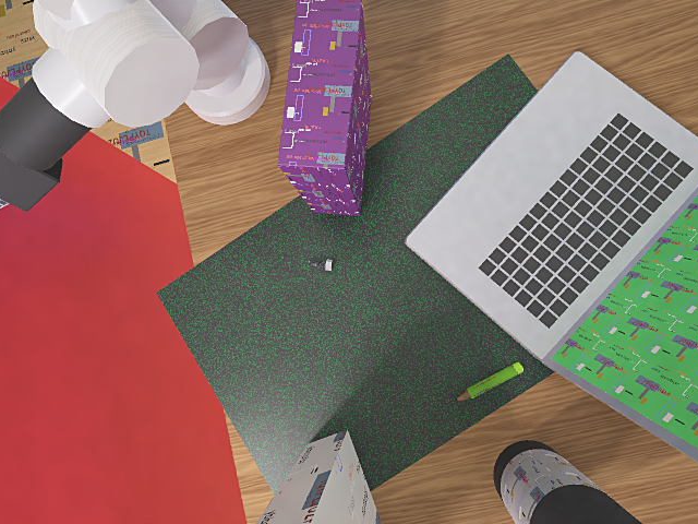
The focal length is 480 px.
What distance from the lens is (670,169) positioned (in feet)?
1.967

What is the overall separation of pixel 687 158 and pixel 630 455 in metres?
0.366

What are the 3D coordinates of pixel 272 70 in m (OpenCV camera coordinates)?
(-0.109, -0.271, 0.675)

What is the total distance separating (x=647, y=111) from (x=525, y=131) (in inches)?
5.87

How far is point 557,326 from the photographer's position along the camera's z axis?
591 mm

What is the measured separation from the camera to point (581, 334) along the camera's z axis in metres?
0.570

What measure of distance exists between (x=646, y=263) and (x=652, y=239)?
3.9 centimetres

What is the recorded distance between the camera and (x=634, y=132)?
1.993 feet

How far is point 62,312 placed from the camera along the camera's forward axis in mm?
766

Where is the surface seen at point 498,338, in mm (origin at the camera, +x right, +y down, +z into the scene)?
(188, 97, 607)

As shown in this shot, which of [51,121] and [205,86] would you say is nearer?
[51,121]

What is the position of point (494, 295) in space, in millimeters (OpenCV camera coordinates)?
(181, 41, 602)

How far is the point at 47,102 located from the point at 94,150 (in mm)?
635

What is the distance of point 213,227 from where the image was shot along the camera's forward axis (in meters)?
0.658

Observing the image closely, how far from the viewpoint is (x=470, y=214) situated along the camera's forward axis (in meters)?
0.615

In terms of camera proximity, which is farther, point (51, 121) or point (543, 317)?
point (543, 317)

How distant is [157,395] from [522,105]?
0.871m

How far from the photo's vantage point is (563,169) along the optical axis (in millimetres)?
611

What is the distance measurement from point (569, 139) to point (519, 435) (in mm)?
375

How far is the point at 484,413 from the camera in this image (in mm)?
599
